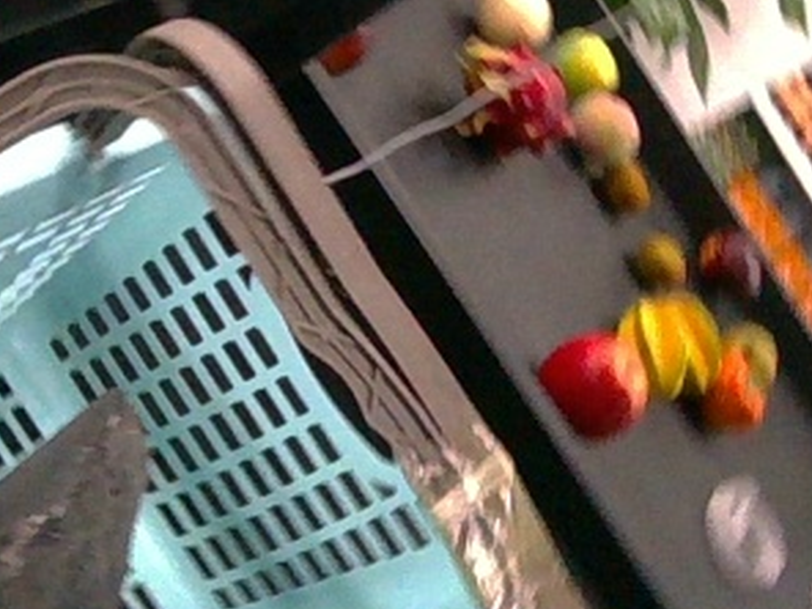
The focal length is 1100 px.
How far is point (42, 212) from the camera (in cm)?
41.4
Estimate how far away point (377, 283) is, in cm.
28.9
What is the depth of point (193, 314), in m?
0.538
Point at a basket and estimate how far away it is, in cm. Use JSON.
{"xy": [347, 593], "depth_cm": 55.4}
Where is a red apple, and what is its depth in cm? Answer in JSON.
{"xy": [596, 377], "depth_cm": 98.0}
